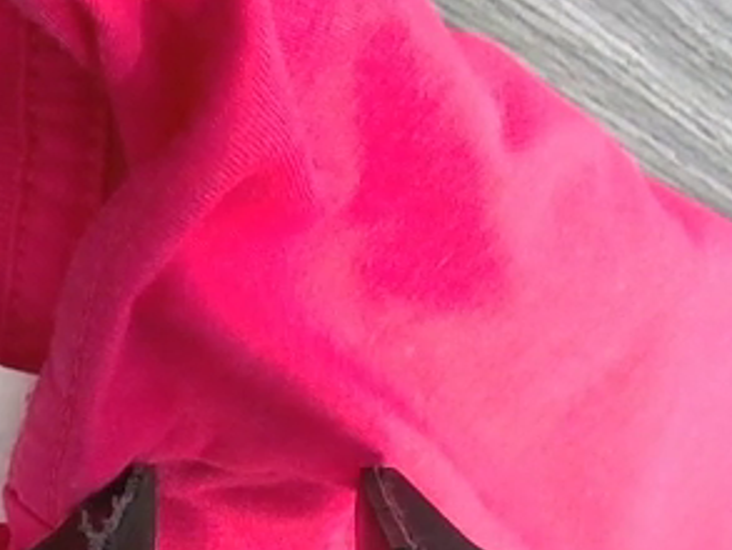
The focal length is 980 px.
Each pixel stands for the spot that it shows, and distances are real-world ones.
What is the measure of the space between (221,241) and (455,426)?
58 mm

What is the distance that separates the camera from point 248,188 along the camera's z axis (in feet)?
0.449

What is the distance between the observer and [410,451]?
163mm

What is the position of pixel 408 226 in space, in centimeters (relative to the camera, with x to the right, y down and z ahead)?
(0.6, -0.7, 15.8)

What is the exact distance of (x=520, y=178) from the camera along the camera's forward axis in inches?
6.58

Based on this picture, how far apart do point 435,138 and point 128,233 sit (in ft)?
0.169

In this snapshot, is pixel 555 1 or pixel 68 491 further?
pixel 555 1

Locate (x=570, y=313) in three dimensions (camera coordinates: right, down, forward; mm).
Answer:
(37, 7, 181)

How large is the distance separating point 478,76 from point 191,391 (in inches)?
2.66

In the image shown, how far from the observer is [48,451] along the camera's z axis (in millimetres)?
133

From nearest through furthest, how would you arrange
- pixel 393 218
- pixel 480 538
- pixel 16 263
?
pixel 16 263
pixel 393 218
pixel 480 538

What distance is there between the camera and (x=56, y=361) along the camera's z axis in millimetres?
134

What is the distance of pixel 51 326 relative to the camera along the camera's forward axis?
0.136 m

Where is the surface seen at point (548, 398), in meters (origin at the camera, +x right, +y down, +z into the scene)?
(0.033, 0.023, 0.184)

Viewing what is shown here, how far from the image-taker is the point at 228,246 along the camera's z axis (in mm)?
140

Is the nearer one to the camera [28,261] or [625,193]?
[28,261]

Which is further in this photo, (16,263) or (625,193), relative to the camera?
(625,193)

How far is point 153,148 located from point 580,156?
0.078 meters

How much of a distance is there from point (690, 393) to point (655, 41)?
70 millimetres

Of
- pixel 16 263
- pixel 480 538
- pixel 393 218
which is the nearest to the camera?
pixel 16 263

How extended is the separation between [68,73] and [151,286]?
0.031 m

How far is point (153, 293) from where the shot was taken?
0.136 meters

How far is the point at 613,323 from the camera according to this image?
0.188m
